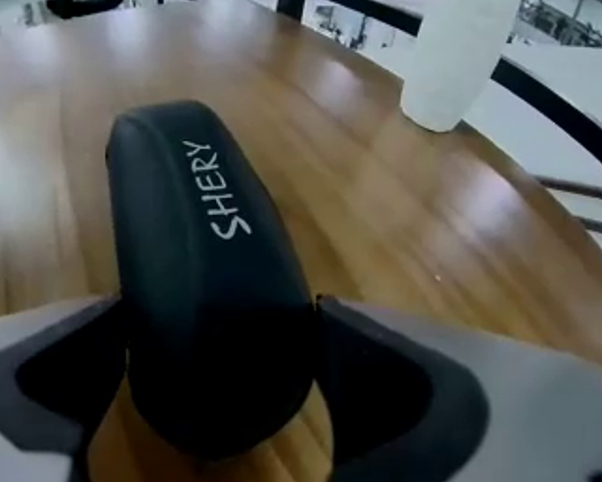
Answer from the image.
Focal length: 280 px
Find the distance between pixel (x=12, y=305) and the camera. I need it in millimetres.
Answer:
Approx. 103 millimetres.
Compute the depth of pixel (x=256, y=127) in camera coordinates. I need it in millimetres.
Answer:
Approx. 220 millimetres.
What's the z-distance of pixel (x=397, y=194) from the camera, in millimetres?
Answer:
Approx. 206 millimetres.
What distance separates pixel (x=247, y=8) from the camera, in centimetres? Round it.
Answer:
Approx. 42 centimetres.
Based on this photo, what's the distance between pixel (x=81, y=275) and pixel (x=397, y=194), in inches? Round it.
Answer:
Approx. 8 inches.
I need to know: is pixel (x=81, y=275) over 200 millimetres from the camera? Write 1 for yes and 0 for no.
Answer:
0
